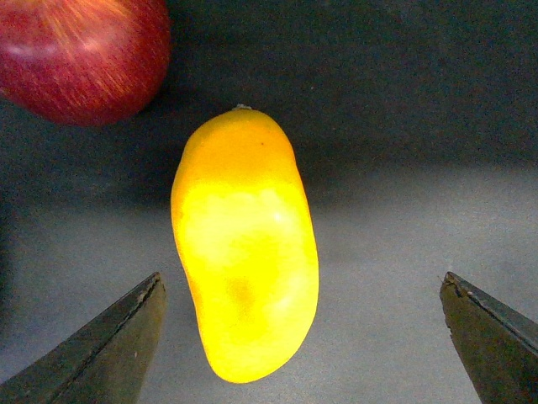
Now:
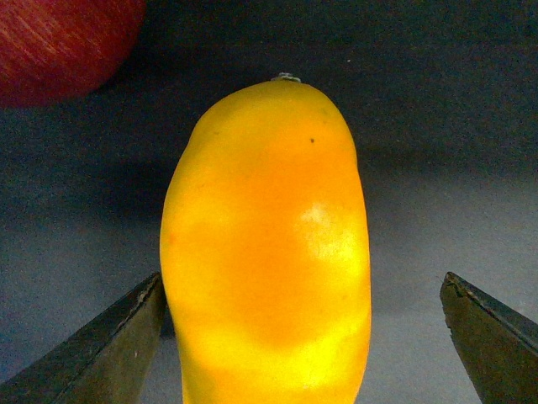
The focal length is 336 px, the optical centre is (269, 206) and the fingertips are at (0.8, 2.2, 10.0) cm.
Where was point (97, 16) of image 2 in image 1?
[145, 69]
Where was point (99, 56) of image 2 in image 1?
[145, 92]
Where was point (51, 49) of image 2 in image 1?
[121, 90]
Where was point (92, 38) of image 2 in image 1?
[142, 82]
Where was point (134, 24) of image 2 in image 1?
[164, 71]
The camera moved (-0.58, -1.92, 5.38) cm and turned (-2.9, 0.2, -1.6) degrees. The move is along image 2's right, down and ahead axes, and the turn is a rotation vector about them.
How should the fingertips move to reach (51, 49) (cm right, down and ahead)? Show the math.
Match in image 1: (121, 90)
Lens distortion: small
Without the rotation = (121, 90) rotated by (2.9, -0.2, 1.6) degrees = (120, 66)
Disparity in x = 120 - 51 = 69 px
Pixels from centre = 120 - 269 = -149 px
Depth = (focal length × move right - pixels from centre × move ahead) / disparity = (336 × (-0.58) - (-149) × 5.38) / 69 = (-194.88 - (-801.62)) / 69 = 606.74 / 69 = 8.8 cm
Right of the camera = (x - centre x) × depth / focal length = (51 - 269) × 8.8 / 336 = -5.7 cm
Down from the camera = (y - centre y) × depth / focal length = (49 - 206) × 8.8 / 336 = -4.1 cm
Offset = (right, down, depth) - fingertips = (-5.7, -4.1, 8.8) - (0.8, 2.2, 10.0) = (-6.5, -6.3, -1.2) cm
Would closing now pinch that exact spot? no
